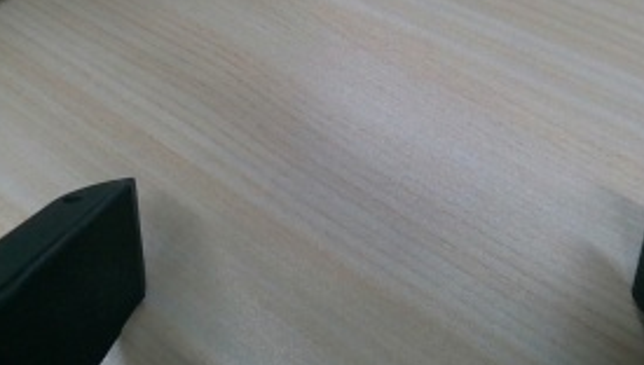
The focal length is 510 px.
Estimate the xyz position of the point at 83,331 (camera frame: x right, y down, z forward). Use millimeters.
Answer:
(-31, 20, 69)

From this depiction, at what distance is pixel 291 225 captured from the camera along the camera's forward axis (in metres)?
0.105

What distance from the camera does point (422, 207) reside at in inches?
4.17

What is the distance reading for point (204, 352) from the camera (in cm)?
9.6

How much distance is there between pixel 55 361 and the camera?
0.207 ft

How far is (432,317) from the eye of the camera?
0.319 ft

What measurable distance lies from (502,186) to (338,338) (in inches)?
1.83

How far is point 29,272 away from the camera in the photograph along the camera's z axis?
0.059m

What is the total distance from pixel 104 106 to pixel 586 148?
0.109 m

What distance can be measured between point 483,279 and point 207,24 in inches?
3.48

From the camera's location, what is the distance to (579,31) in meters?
0.123

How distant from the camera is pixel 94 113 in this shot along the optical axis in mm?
117

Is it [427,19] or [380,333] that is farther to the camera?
[427,19]

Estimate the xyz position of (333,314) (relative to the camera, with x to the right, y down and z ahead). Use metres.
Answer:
(0.002, 0.025, 0.098)

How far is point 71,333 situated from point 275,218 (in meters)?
0.047

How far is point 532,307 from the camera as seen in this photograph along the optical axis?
0.320ft

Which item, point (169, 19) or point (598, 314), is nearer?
point (598, 314)

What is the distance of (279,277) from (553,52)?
0.084 m

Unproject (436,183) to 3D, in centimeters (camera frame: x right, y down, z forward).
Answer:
(2.5, 0.0, 10.8)

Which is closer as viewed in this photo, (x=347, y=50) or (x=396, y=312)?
(x=396, y=312)

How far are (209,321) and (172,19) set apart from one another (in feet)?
0.247
